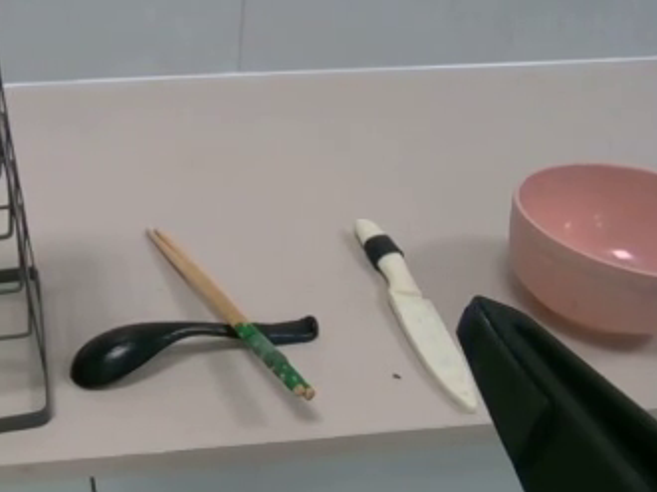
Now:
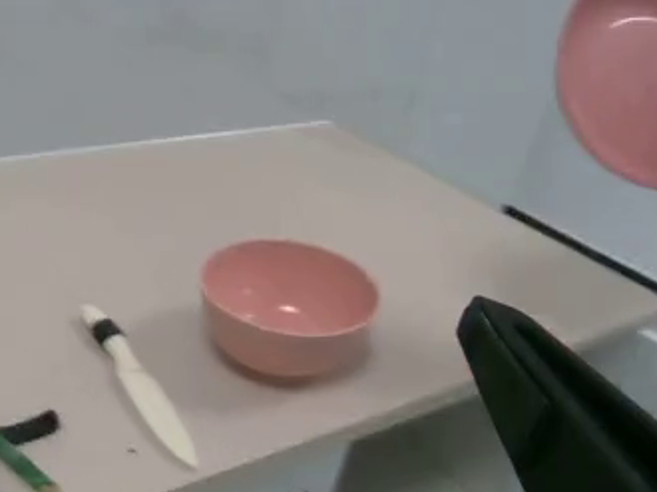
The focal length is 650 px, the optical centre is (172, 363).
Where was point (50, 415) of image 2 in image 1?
[310, 322]
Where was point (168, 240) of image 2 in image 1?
[469, 166]
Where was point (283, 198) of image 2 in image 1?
[625, 135]
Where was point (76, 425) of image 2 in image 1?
[336, 338]
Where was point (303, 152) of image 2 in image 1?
out of view
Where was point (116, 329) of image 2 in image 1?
[394, 247]
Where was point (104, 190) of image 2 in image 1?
[399, 109]
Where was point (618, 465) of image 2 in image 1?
on the gripper
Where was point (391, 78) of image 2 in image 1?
out of view
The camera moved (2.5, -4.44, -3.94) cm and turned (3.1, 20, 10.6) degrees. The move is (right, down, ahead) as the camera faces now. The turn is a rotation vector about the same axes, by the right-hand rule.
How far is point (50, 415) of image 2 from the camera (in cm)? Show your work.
In image 1: (310, 322)
Lens distortion: small
Corrected for the turn = (310, 322) rotated by (-3.1, -20, -10.6) degrees = (75, 354)
Parallax in y = 354 − 415 = -61 px
Pixels from centre = 354 − 363 = -9 px
Depth = (focal length × move down − pixels from centre × move ahead) / parallax = (650 × (-4.44) − (-9) × (-3.94)) / (-61) = (-2886 − 35.46) / (-61) = -2921.46 / (-61) = 47.9 cm
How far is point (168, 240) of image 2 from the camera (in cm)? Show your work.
In image 1: (469, 166)
Lens distortion: small
Corrected for the turn = (469, 166) rotated by (-3.1, -20, -10.6) degrees = (189, 191)
Parallax in y = 191 − 240 = -49 px
Pixels from centre = 191 − 363 = -172 px
Depth = (focal length × move down − pixels from centre × move ahead) / parallax = (650 × (-4.44) − (-172) × (-3.94)) / (-49) = (-2886 − 677.68) / (-49) = -3563.68 / (-49) = 72.7 cm
